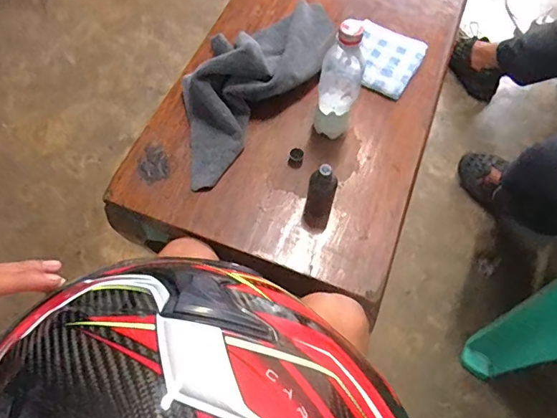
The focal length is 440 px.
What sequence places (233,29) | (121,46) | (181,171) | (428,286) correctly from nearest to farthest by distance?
(181,171), (233,29), (428,286), (121,46)

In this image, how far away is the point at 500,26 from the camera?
4.652 ft

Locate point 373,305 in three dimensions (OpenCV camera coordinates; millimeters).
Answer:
(120, 121, 566)

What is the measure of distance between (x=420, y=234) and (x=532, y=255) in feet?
0.87

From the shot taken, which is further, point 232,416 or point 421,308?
point 421,308

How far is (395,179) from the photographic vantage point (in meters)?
0.63

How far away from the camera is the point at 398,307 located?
41.91 inches

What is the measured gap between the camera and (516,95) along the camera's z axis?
1335mm

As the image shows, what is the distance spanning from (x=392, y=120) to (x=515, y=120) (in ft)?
2.69

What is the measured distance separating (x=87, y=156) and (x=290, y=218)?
0.84 m

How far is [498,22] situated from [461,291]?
0.91m

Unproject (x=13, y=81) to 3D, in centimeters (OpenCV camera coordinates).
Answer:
(-80.5, -38.8, 131.9)

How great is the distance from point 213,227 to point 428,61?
0.45 meters

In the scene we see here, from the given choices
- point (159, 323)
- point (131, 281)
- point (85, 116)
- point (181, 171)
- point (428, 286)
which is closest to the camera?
point (159, 323)

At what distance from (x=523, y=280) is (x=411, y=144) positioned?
67.1cm

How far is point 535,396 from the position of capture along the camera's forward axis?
985mm

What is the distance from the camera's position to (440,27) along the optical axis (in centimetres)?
77.4

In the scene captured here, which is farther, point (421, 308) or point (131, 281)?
point (421, 308)

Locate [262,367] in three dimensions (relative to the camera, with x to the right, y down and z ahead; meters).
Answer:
(-0.009, 0.089, 0.252)

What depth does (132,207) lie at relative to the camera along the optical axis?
1.968 ft

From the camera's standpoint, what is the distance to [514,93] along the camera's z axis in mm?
1340

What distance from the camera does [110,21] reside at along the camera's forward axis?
1444 millimetres

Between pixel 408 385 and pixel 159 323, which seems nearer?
pixel 159 323
